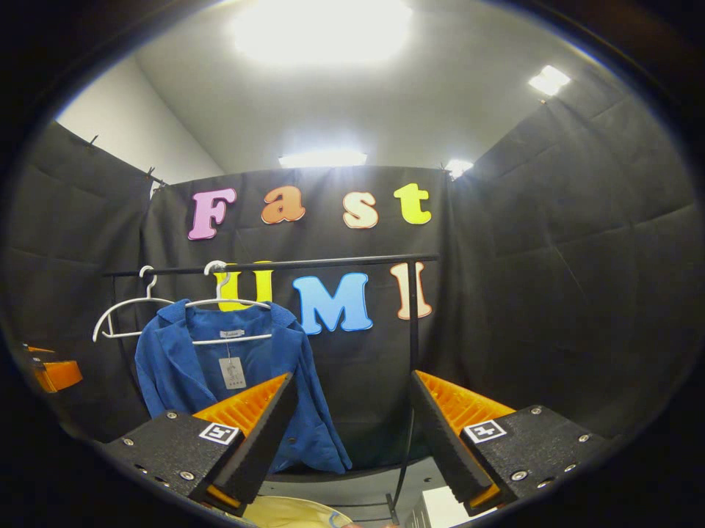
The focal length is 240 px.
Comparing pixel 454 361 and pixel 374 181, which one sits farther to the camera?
pixel 374 181

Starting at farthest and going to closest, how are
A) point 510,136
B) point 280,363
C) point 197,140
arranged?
point 197,140 → point 510,136 → point 280,363

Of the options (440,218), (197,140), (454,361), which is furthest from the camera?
(197,140)

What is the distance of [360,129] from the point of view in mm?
2343

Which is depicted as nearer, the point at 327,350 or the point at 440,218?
the point at 327,350

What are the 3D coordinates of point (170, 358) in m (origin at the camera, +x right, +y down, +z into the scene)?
(-0.354, 0.203, 0.317)

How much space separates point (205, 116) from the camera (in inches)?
64.35

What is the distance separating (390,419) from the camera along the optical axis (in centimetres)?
96.0

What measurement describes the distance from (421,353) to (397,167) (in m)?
1.214

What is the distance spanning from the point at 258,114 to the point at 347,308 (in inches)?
94.15

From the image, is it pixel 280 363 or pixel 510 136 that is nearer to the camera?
pixel 280 363

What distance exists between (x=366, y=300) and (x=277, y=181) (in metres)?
0.905

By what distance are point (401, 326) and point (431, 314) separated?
0.547 ft

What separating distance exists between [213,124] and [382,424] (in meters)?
3.312

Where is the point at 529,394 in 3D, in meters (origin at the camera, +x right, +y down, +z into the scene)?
(0.635, 0.526, 0.528)

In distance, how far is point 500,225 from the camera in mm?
838

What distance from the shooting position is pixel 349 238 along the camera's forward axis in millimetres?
1193

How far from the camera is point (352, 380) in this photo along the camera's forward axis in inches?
39.77

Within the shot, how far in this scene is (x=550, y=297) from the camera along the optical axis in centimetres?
55.9

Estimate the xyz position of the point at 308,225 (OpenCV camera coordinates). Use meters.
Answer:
(-0.230, -0.227, 1.196)

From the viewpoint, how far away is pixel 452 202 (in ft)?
4.024

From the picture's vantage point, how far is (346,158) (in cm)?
280.6

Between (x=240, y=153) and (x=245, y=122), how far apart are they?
652 mm
